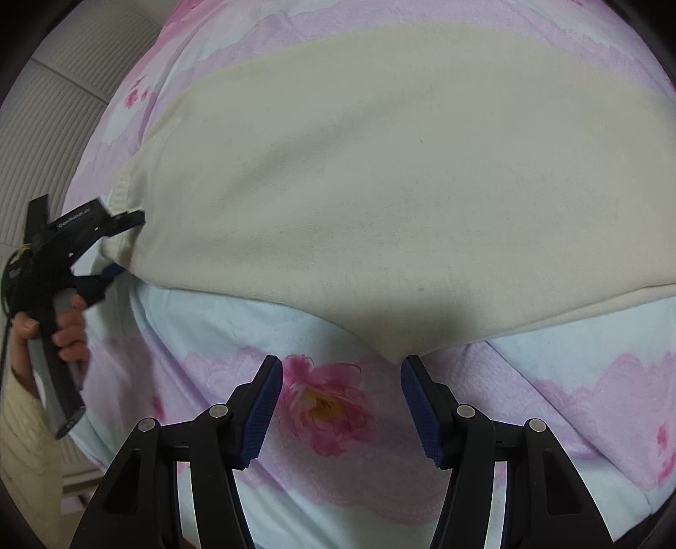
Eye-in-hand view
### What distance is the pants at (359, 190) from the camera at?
129 millimeters

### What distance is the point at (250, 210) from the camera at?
153 millimeters

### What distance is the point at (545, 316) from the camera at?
100 millimeters

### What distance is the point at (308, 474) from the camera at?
132 millimeters

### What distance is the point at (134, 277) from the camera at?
220 millimeters

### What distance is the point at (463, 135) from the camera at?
109 millimeters

